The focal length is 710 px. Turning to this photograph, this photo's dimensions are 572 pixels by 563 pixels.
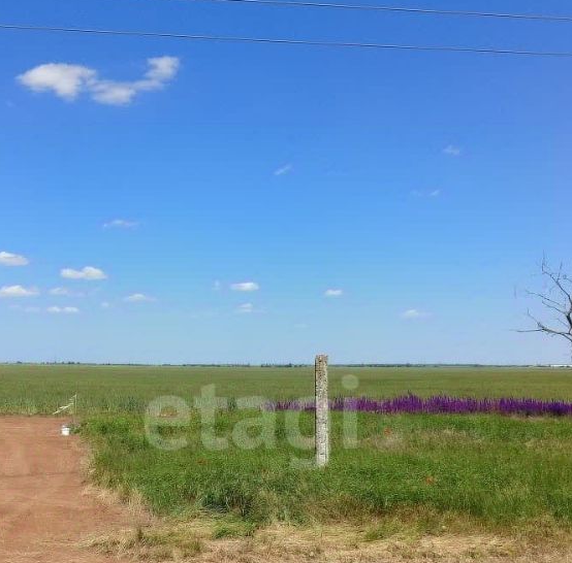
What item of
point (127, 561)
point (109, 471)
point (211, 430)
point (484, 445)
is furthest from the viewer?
point (211, 430)

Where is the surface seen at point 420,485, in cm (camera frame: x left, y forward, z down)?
(-177, 948, 270)

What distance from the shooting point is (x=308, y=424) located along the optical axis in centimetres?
1989

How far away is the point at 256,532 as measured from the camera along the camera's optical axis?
828 centimetres

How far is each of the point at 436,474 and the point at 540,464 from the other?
8.31ft

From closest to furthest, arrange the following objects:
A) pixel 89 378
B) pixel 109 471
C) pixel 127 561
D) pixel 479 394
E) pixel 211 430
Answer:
pixel 127 561, pixel 109 471, pixel 211 430, pixel 479 394, pixel 89 378

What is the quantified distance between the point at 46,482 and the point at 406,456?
6.07 metres

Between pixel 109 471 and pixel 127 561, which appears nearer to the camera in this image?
pixel 127 561

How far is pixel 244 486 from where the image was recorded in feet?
31.7

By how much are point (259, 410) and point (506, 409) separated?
28.0 feet

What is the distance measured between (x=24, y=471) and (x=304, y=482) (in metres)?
5.81

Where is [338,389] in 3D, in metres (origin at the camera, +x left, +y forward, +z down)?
(-3.52, 48.53, 7.35)

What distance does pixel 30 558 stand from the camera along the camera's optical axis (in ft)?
24.1

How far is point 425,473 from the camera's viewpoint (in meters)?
10.2

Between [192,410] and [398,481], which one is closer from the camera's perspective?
[398,481]

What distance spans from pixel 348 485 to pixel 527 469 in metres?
3.27

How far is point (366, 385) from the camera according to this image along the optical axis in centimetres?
6051

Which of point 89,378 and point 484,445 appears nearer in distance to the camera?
point 484,445

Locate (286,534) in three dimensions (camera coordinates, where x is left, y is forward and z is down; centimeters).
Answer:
(0, 817, 292)

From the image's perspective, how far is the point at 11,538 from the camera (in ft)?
26.7

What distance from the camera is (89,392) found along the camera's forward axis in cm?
3869

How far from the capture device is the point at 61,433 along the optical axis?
18.5 meters

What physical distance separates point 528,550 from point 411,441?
7863 millimetres
